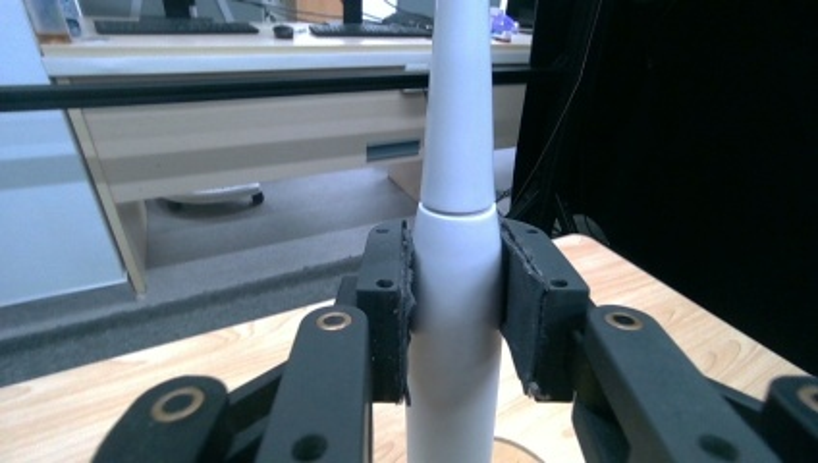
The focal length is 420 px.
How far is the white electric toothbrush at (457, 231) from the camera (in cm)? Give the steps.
Real span ≈ 1.9 cm
Opposite edges: (413, 231), (498, 231)
Span in pixels = 498 - 413 = 85 px
Depth = focal length * real span / span in pixels = 420 * 1.9 / 85 = 9.4 cm
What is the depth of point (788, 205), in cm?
87.4
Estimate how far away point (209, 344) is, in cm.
40.6
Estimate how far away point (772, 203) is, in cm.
90.2
